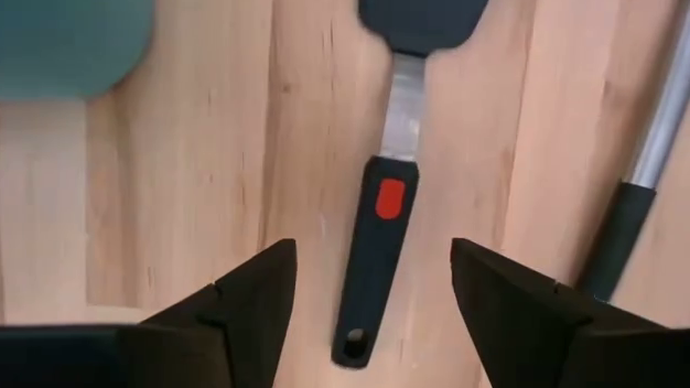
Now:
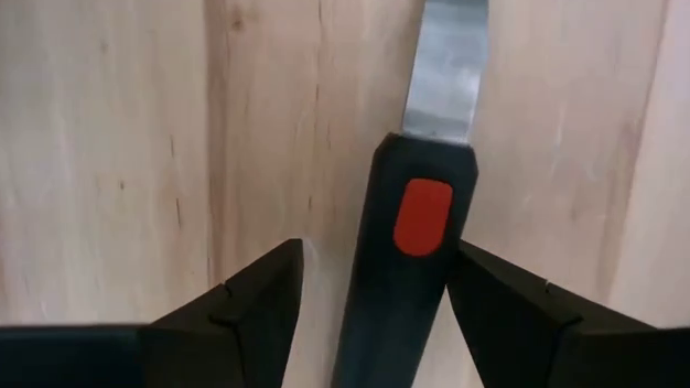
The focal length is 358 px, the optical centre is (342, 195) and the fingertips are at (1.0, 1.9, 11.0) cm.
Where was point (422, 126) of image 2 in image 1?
[390, 151]
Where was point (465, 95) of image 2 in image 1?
[411, 135]
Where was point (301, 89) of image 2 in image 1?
[319, 129]
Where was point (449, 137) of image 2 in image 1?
[404, 157]
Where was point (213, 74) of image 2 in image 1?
[270, 116]
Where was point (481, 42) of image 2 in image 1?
[420, 105]
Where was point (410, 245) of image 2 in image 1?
[384, 213]
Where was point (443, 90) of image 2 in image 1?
[400, 132]
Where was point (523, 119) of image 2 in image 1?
[446, 145]
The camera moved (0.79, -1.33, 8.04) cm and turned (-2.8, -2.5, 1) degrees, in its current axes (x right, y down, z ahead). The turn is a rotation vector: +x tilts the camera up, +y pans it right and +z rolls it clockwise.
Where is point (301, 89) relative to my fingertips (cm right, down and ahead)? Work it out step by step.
Same point in image 1: (319, 129)
Lens distortion: small
With the camera's turn undone = (319, 129) rotated by (2.8, 2.5, -1) degrees = (333, 111)
Shift in x = 333 - 301 = 32 px
Pixels from centre = 333 - 342 = -9 px
Depth = (focal length × move right - pixels from centre × move ahead) / shift = (358 × 0.79 - (-9) × 8.04) / 32 = (282.82 - (-72.36)) / 32 = 355.18 / 32 = 11.1 cm
Right of the camera = (x - centre x) × depth / focal length = (301 - 342) × 11.1 / 358 = -1.3 cm
Down from the camera = (y - centre y) × depth / focal length = (89 - 195) × 11.1 / 358 = -3.3 cm
From the fingertips = (right, down, depth) - fingertips = (-1.3, -3.3, 11.1) - (1.0, 1.9, 11.0) = (-2.3, -5.2, 0.1) cm
Would closing now pinch that exact spot? no
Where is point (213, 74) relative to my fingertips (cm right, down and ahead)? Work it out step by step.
Same point in image 1: (270, 116)
Lens distortion: small
With the camera's turn undone = (270, 116) rotated by (2.8, 2.5, -1) degrees = (284, 99)
Shift in x = 284 - 213 = 71 px
Pixels from centre = 284 - 342 = -58 px
Depth = (focal length × move right - pixels from centre × move ahead) / shift = (358 × 0.79 - (-58) × 8.04) / 71 = (282.82 - (-466.32)) / 71 = 749.14 / 71 = 10.6 cm
Right of the camera = (x - centre x) × depth / focal length = (213 - 342) × 10.6 / 358 = -3.8 cm
Down from the camera = (y - centre y) × depth / focal length = (74 - 195) × 10.6 / 358 = -3.6 cm
From the fingertips = (right, down, depth) - fingertips = (-3.8, -3.6, 10.6) - (1.0, 1.9, 11.0) = (-4.8, -5.5, -0.4) cm
Would closing now pinch that exact spot? no
